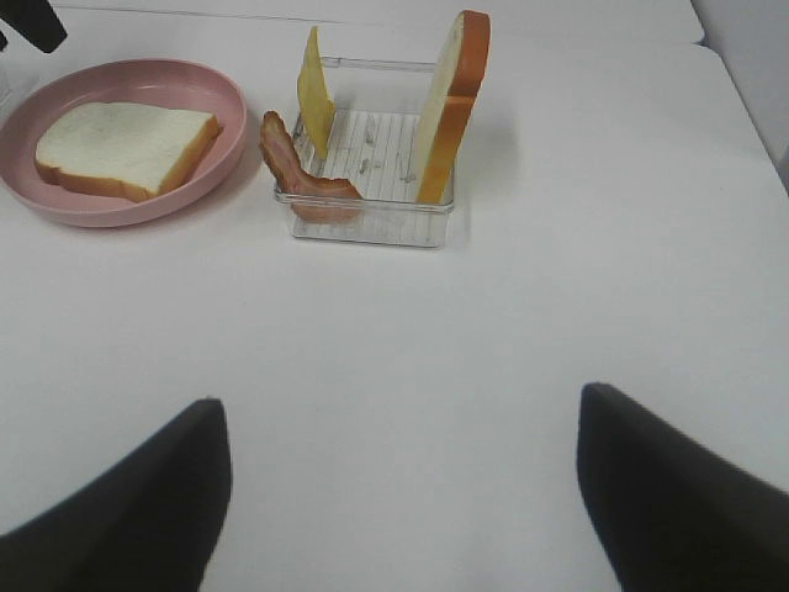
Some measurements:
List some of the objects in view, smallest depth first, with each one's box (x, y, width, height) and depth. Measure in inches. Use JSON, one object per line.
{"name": "bread slice", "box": [412, 10, 79, 194], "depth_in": 16.3}
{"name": "bacon strip", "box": [260, 111, 101, 112], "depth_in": 17.4}
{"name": "bread slice", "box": [36, 102, 183, 100], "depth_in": 19.9}
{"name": "yellow cheese slice", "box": [297, 26, 38, 133], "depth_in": 20.9}
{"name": "pink plate", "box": [0, 59, 247, 168], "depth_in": 23.3}

